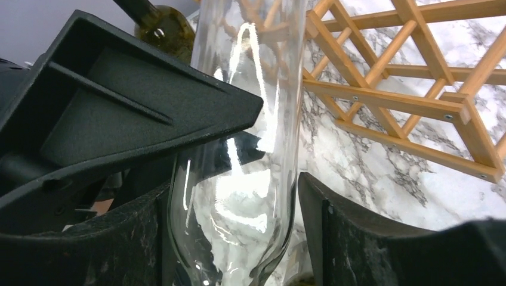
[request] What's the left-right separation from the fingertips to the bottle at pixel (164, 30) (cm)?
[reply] Taken left-right from the claw, the bottle at pixel (164, 30) is located 10.6cm left.
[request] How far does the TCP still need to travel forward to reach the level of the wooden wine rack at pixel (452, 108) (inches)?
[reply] Along the tool axis, the wooden wine rack at pixel (452, 108) sits beyond the tool tip by 2.9in.
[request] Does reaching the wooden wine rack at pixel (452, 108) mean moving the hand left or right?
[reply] To bring the tool in line with the wooden wine rack at pixel (452, 108), nudge it right.
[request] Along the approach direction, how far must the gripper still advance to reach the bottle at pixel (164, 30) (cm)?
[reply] The remaining forward travel before the fingers are even with the bottle at pixel (164, 30) is 23.3cm.
